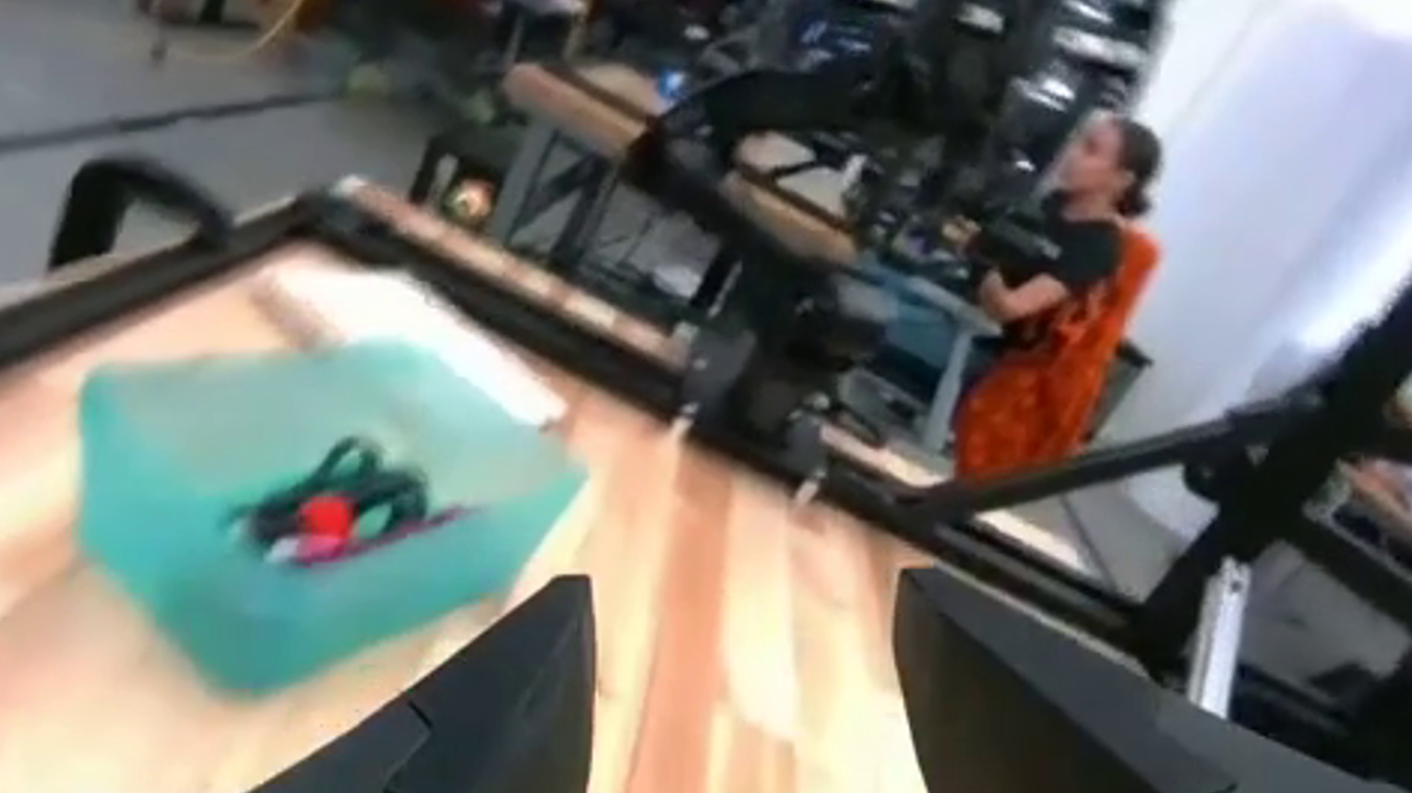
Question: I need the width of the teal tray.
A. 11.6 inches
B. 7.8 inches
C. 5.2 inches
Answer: B

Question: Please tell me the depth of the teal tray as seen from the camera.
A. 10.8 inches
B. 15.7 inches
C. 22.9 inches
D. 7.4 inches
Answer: B

